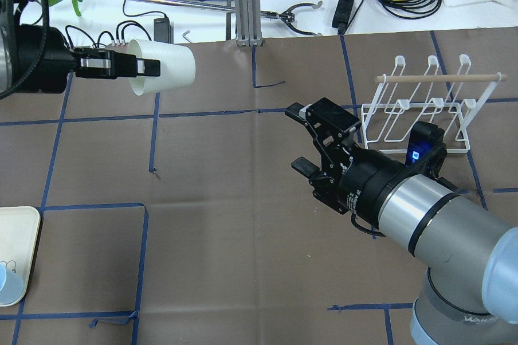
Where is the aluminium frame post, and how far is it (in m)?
(248, 31), 1.026 m
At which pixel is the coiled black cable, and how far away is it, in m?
(406, 9), 1.204 m
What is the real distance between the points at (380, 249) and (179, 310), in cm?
42.8
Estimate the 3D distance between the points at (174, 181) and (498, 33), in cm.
91.7
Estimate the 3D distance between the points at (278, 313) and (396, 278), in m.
0.245
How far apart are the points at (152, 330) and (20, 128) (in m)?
0.621
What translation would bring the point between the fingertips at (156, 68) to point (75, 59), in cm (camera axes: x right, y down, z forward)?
-7.0, 2.5, -10.0
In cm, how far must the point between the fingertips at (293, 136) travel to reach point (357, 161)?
12.8
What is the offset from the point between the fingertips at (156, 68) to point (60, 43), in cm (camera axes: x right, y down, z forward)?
-8.2, 0.9, -10.9
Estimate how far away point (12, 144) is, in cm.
98.5
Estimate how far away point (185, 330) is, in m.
0.777
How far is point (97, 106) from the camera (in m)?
1.015
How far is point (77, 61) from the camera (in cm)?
45.6
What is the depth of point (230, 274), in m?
0.817
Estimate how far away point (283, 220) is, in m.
0.863
